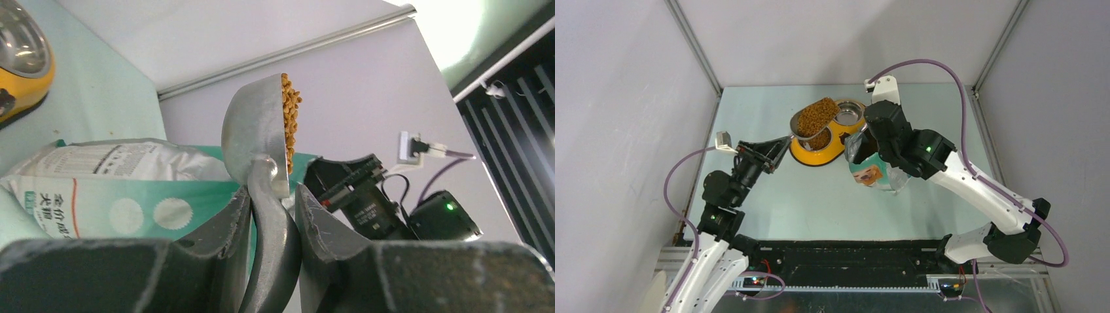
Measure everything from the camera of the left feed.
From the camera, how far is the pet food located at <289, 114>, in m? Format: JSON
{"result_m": 0.174}
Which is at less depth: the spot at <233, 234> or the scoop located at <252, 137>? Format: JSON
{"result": "spot at <233, 234>"}
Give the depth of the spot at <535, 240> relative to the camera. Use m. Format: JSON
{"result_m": 2.278}
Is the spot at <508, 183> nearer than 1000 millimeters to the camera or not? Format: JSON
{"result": false}
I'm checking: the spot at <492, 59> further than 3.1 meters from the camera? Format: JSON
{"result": false}
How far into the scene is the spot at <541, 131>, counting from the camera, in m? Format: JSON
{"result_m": 2.020}
